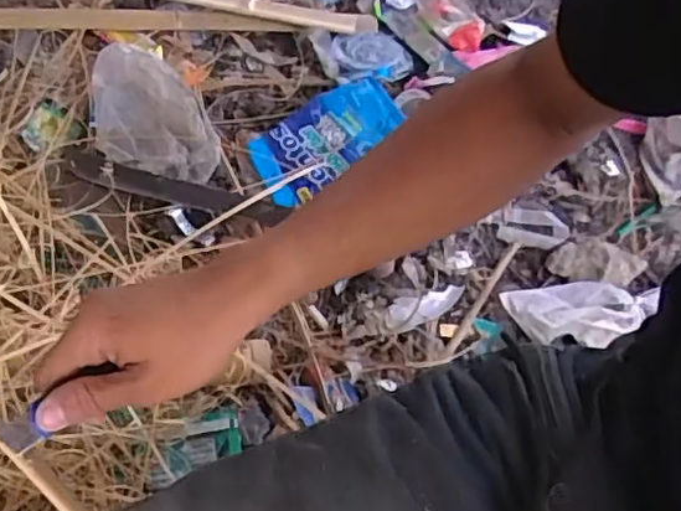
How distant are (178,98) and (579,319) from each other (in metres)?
0.519

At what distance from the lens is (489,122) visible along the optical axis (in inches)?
18.17

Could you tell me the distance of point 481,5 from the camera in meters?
1.088

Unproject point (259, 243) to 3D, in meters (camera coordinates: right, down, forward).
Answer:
(-0.049, -0.007, 0.425)

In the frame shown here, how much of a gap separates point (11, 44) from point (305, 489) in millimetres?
766

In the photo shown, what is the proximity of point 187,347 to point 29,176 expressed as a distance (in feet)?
1.677

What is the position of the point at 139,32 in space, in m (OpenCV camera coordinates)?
(-0.271, -0.300, 0.935)

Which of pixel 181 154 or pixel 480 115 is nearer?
pixel 480 115

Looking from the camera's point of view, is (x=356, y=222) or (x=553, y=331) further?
(x=553, y=331)

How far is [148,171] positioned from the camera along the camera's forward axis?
0.833 m

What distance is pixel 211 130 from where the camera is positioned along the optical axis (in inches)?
33.82

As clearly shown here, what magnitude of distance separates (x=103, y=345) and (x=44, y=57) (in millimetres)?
651

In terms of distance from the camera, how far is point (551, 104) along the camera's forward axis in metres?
0.465

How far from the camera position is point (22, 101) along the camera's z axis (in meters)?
0.834

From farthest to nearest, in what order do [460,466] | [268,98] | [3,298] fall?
1. [268,98]
2. [3,298]
3. [460,466]

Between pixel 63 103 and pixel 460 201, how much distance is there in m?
0.592

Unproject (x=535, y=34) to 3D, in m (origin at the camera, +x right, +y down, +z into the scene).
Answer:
(0.262, -0.308, 1.068)

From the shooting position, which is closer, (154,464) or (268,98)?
(154,464)

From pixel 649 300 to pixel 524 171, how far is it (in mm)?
474

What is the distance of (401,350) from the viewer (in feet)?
2.605

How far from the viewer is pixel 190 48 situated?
3.105 feet

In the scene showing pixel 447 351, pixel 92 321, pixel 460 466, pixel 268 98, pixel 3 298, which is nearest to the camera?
pixel 92 321

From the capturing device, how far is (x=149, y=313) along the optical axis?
1.296 ft
